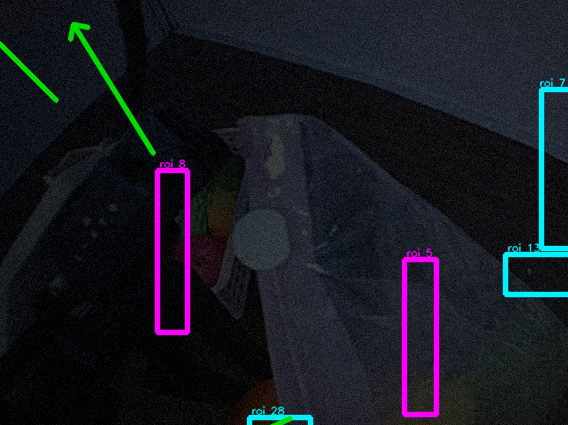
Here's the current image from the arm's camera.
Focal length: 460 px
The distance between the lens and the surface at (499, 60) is 19.0in.
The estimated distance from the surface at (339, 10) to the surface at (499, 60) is 9.2in.
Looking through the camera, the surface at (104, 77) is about 34.6in away.
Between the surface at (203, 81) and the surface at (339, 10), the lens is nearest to the surface at (339, 10).
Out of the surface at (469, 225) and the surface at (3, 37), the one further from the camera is the surface at (3, 37).
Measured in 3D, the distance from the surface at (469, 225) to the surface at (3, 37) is 31.4in.
